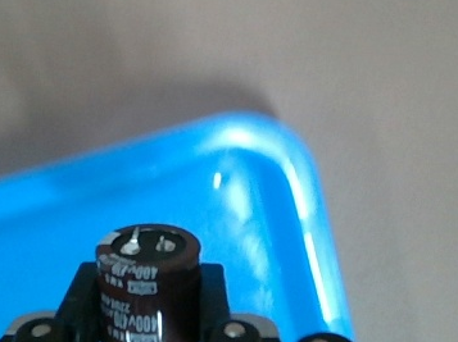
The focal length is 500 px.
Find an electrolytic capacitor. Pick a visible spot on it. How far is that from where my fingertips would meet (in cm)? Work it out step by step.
Where the fingertips would meet: at (149, 309), depth ≈ 16.4 cm
Electrolytic capacitor: at (148, 315), depth ≈ 12.7 cm
Forward = object depth - fingertip depth = 12.7 - 16.4 = -3.7 cm
Right of the fingertips ≈ 0.2 cm
Down from the fingertips ≈ -1.3 cm
Straight-line distance = √(forward² + right² + down²) = √((-3.7)² + 0.2² + (-1.3)²) = 3.9 cm
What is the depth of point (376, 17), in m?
0.226
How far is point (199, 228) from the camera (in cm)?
23.6
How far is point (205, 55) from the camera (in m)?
0.225
